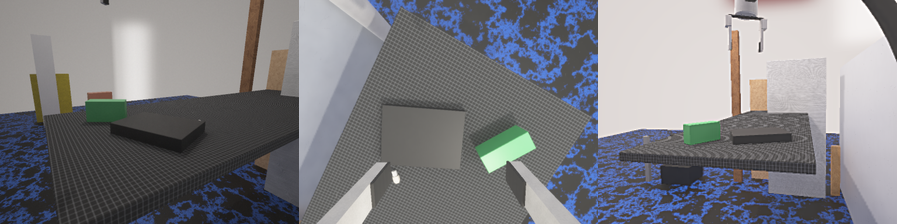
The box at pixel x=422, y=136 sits 436 mm from the camera.
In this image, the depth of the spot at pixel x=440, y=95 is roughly 452 mm.
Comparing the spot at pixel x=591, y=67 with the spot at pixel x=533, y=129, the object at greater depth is the spot at pixel x=591, y=67.
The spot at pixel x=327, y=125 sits 990 mm from the camera.
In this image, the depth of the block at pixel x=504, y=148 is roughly 405 mm.
